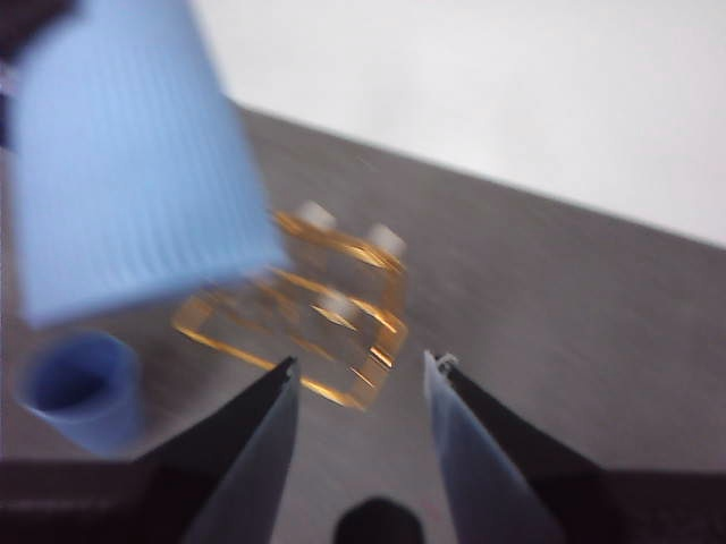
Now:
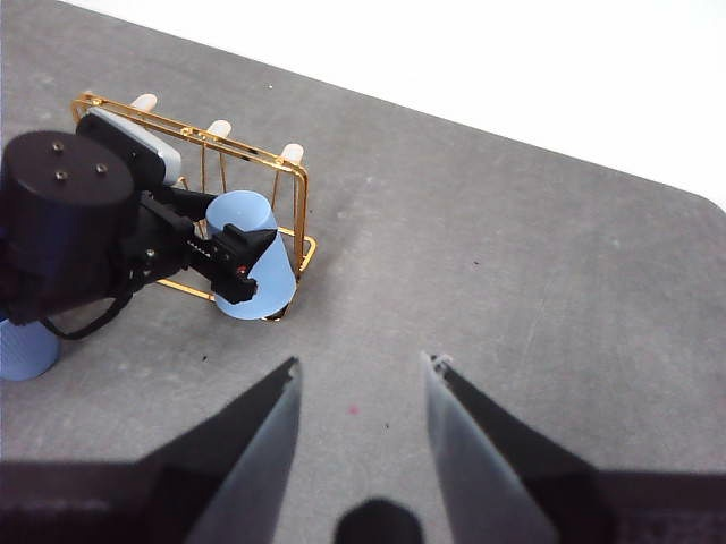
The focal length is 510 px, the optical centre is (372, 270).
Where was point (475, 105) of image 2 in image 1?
[573, 180]
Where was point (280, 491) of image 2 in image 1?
on the gripper
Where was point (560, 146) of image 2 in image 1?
[668, 223]
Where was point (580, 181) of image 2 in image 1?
[692, 263]
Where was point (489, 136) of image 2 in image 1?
[587, 211]
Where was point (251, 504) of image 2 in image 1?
on the gripper
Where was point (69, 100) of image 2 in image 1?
hidden
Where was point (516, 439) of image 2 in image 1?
on the gripper
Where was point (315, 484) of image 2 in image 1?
out of view
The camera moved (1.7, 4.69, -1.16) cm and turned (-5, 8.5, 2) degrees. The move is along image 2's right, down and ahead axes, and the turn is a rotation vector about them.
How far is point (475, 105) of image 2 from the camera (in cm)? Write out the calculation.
Match in image 1: (573, 180)
Lens distortion: small
With the camera's turn undone = (573, 180) rotated by (5, -8.5, -2) degrees = (489, 133)
Shift in y = 133 - 105 = 28 px
Pixels from centre = 133 - 270 = -137 px
Depth = (focal length · move down - pixels from centre · move ahead) / shift = (510 · 4.69 - (-137) · (-1.16)) / 28 = (2391.9 - 158.92) / 28 = 2232.98 / 28 = 79.7 cm
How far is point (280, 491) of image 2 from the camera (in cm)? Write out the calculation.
Match in image 1: it moves with the camera, so can't triangulate
Depth by eye ≈ 10.6 cm
